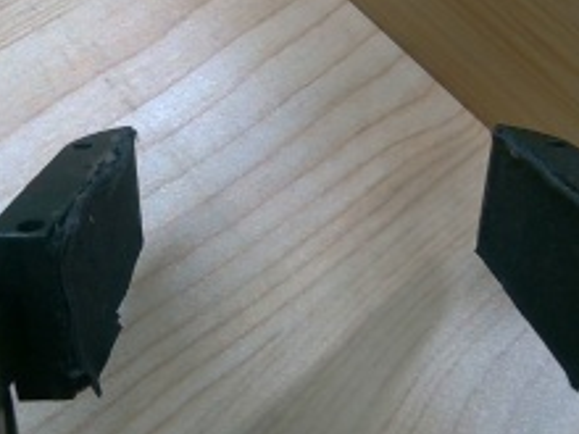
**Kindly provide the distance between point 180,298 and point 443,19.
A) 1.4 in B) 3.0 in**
B)

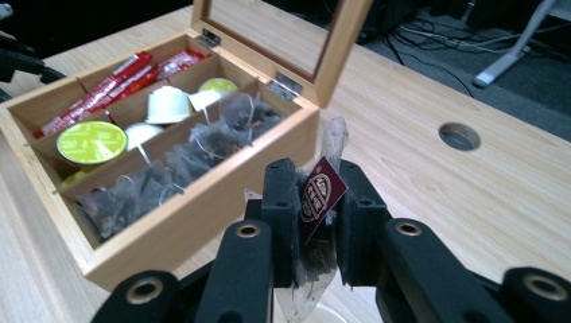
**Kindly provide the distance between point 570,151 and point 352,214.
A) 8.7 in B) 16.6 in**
B)

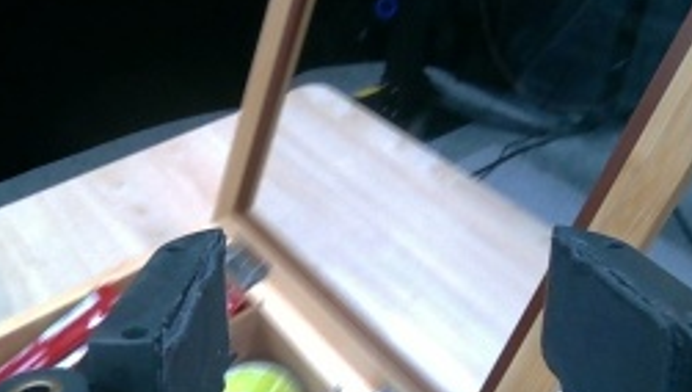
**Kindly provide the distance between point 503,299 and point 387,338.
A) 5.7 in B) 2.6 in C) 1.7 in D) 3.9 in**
B)

